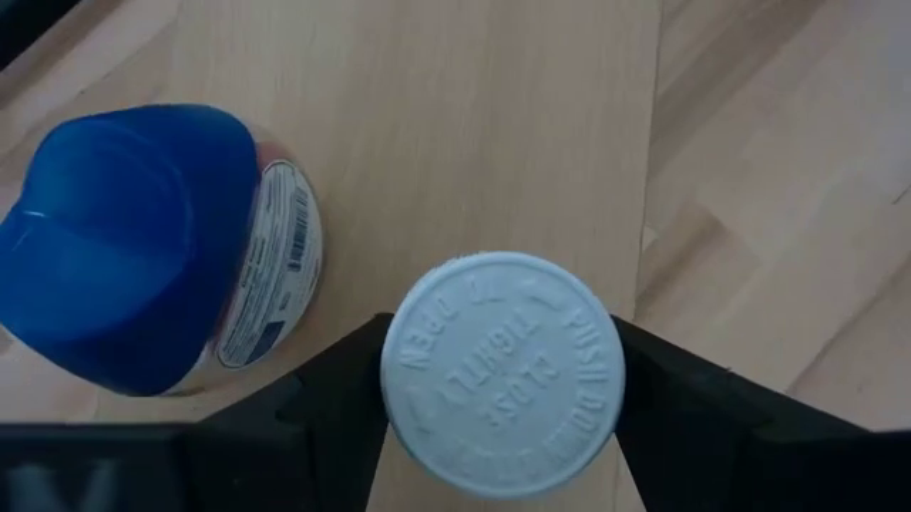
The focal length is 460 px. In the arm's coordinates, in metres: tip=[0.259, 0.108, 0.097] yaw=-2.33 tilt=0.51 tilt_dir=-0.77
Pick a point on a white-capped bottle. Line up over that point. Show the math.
White-capped bottle: pixel (501, 373)
Spot straight below the gripper: (501, 339)
Offset right in the picture: about -0.002 m
Offset up in the picture: about -0.006 m
Picture right, in the arm's axes = (cos(yaw), sin(yaw)) = (cos(-2.33), sin(-2.33)) = (-0.688, -0.725)
Picture up, in the arm's axes = (-sin(yaw), cos(yaw)) = (0.725, -0.688)
Move = offset right * picture right + offset up * picture up = -0.002 * (-0.688, -0.725) + (-0.006) * (0.725, -0.688) = (-0.003, 0.006) m
Goal = tip + move = (0.259, 0.108) + (-0.003, 0.006) = (0.256, 0.114) m
Length of the move = sqrt((-0.003)^2 + 0.006^2) = 0.007 m
Already lined up (within 0.02 m)? 0.007 < 0.02, so yes
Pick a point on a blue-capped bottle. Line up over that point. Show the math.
Blue-capped bottle: pixel (123, 249)
Spot straight below the gripper: (501, 339)
Offset right in the picture: about -0.074 m
Offset up in the picture: about 0.017 m
Picture right, in the arm's axes = (cos(yaw), sin(yaw)) = (cos(-2.33), sin(-2.33)) = (-0.688, -0.725)
Picture up, in the arm's axes = (-sin(yaw), cos(yaw)) = (0.725, -0.688)
Move = offset right * picture right + offset up * picture up = -0.074 * (-0.688, -0.725) + 0.017 * (0.725, -0.688) = (0.063, 0.042) m
Goal = tip + move = (0.259, 0.108) + (0.063, 0.042) = (0.322, 0.150) m
Length of the move = sqrt(0.063^2 + 0.042^2) = 0.076 m
Already lined up (within 0.02 m)? 0.076 >= 0.02, so no
